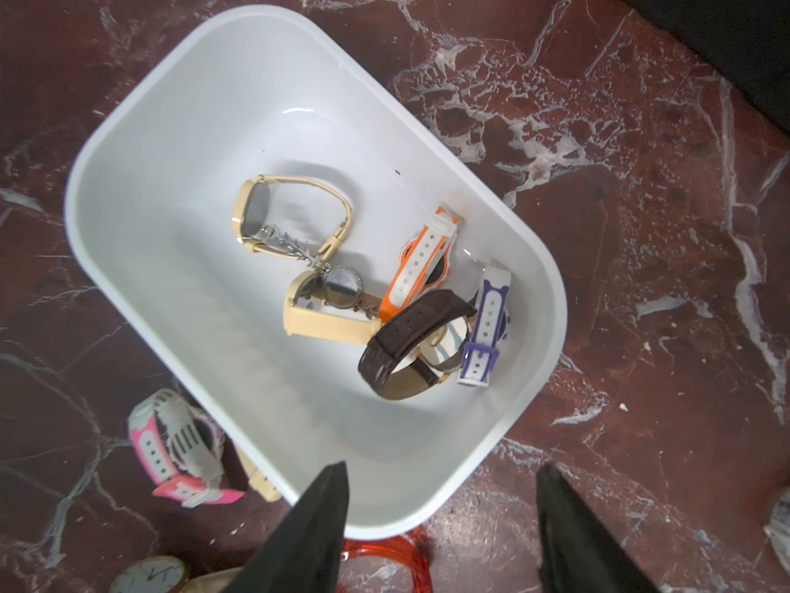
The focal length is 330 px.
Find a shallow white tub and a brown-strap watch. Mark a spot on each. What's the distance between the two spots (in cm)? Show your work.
Shallow white tub: pixel (125, 133), depth ≈ 17.8 cm
Brown-strap watch: pixel (409, 345), depth ≈ 16.5 cm
Gap across the image ≈ 18.4 cm
Depth gap = 17.8 - 16.5 = 1.3 cm
Distance = √(gap across the image² + depth gap²) = √(18.4² + 1.3²) = 18.4 cm
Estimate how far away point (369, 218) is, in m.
0.226
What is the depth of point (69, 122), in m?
0.244
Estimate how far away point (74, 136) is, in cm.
24.2
